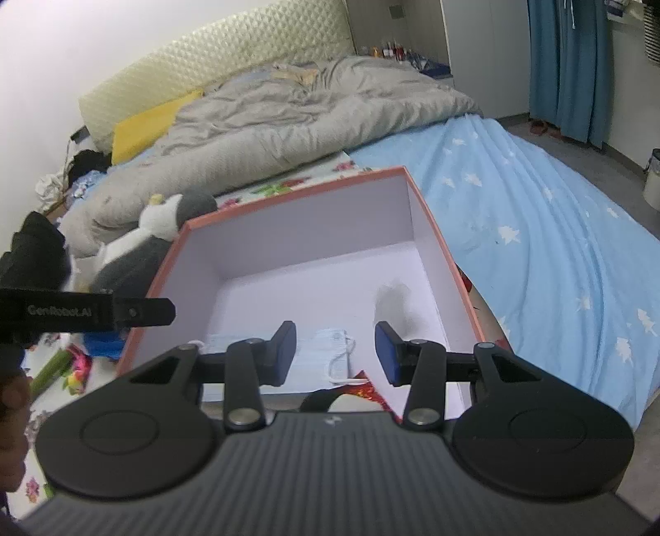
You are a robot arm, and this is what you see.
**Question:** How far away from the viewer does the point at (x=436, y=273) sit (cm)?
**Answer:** 29.6

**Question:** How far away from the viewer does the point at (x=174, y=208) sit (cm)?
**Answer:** 46.3

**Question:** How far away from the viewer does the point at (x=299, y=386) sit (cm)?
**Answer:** 27.2

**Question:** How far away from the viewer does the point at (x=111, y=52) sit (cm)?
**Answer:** 122.1

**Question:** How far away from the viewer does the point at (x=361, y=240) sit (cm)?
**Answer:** 41.5

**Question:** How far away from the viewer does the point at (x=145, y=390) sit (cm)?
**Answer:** 6.3

